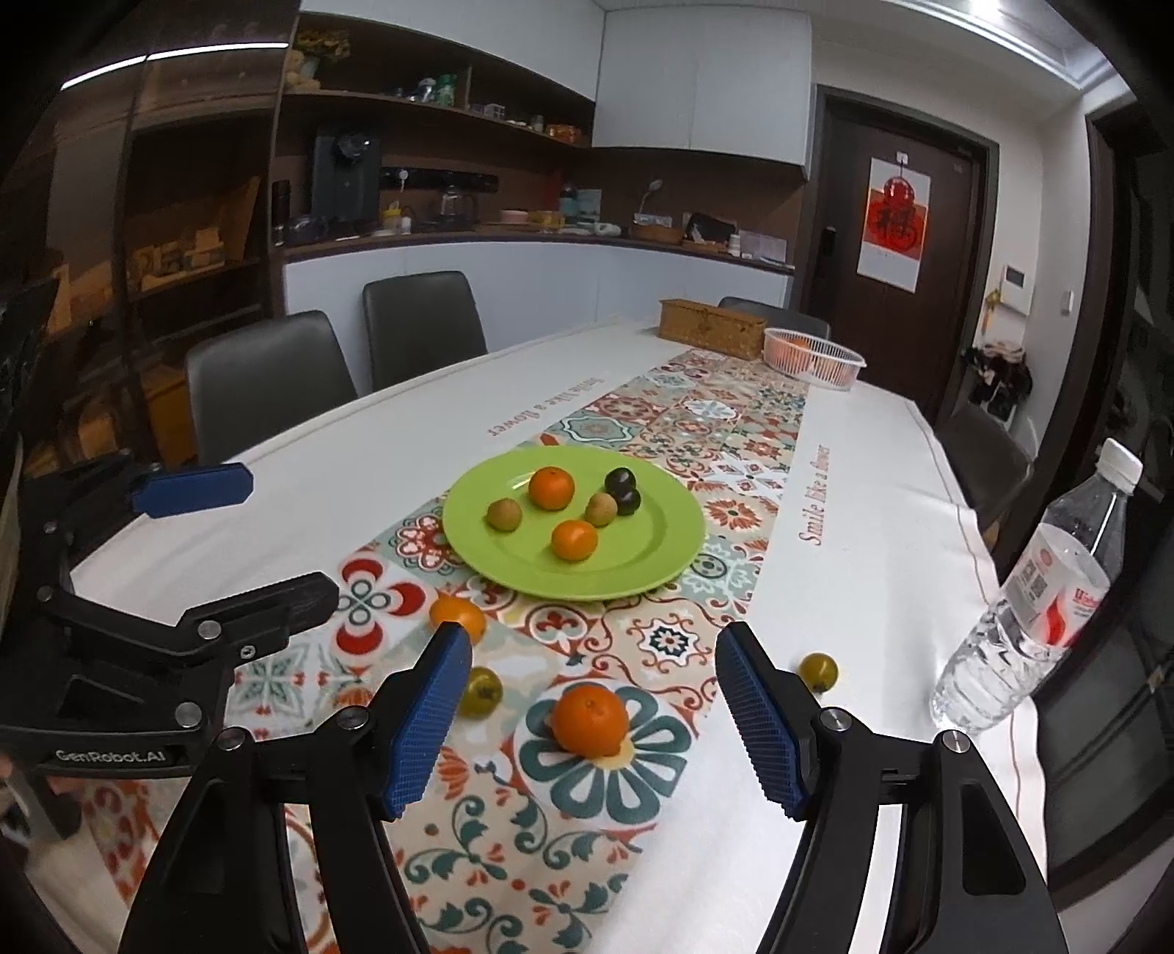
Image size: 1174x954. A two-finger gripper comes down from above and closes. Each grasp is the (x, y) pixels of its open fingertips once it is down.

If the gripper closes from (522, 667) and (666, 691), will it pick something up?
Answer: No

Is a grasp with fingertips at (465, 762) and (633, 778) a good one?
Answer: No

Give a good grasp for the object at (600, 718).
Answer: [[533, 724], [644, 741]]

